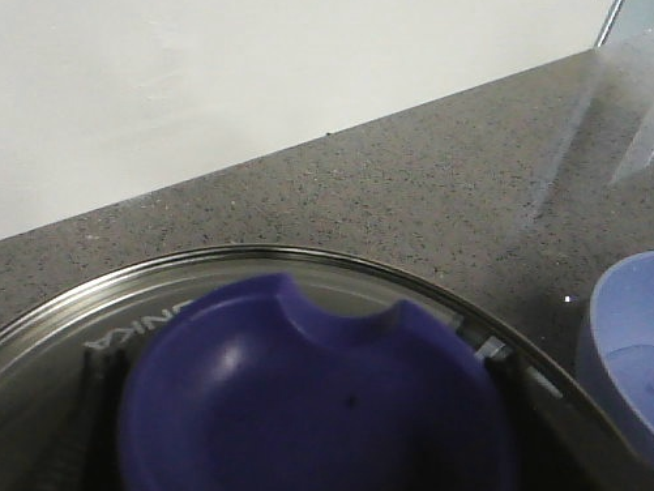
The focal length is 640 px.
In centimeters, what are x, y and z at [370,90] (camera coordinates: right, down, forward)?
(3.4, -12.2, 50.2)

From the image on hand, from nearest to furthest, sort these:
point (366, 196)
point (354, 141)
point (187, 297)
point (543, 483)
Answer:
point (543, 483) < point (187, 297) < point (366, 196) < point (354, 141)

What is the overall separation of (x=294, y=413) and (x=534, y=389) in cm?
3.5

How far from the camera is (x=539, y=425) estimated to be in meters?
0.085

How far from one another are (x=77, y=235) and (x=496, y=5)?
1.253 ft

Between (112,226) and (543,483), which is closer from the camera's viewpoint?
(543,483)

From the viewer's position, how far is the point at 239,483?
9.2 centimetres

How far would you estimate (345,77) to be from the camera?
0.472 metres

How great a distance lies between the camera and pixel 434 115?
1.772ft

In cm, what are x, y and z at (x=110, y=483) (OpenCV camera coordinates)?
(-2.9, 3.2, 8.7)

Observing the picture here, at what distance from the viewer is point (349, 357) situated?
102 millimetres

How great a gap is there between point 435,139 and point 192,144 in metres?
0.200

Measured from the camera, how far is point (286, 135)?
47.4 centimetres

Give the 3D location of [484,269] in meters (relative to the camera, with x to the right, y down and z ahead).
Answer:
(0.101, 0.015, 0.416)

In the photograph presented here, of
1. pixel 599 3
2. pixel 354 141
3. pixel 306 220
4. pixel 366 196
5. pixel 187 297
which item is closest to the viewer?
pixel 187 297

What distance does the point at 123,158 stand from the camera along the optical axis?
39.0cm

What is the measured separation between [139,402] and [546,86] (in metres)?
0.593

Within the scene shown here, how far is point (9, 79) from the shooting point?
0.311m

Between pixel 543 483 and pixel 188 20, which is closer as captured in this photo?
pixel 543 483

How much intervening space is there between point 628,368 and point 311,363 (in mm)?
298

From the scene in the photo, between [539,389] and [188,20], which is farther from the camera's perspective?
[188,20]

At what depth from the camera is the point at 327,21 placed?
424 mm

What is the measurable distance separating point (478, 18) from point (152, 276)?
1.447ft
